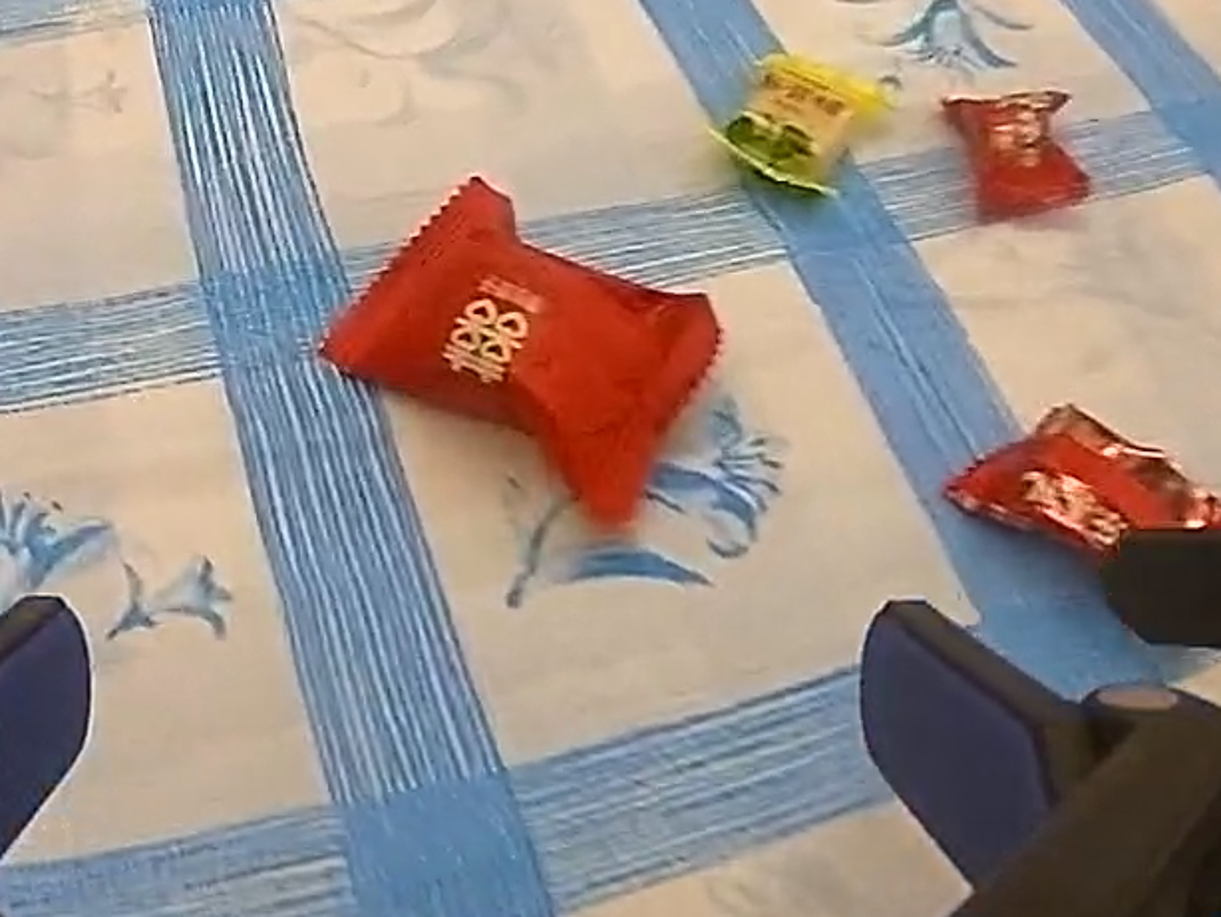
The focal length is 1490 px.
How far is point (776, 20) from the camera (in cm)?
35.7
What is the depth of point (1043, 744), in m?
0.10
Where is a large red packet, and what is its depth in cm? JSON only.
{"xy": [525, 359], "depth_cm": 25.5}
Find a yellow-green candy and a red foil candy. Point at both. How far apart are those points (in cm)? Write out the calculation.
Yellow-green candy: pixel (796, 122), depth ≈ 31.5 cm
Red foil candy: pixel (1082, 494), depth ≈ 25.0 cm
Difference across the image ≈ 8.2 cm
Depth difference = 31.5 − 25.0 = 6.5 cm
Distance = √(difference across the image² + depth difference²) = √(8.2² + 6.5²) = 10.5 cm
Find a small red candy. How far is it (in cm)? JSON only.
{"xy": [1017, 158], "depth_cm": 31.0}
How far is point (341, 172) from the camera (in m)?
0.32
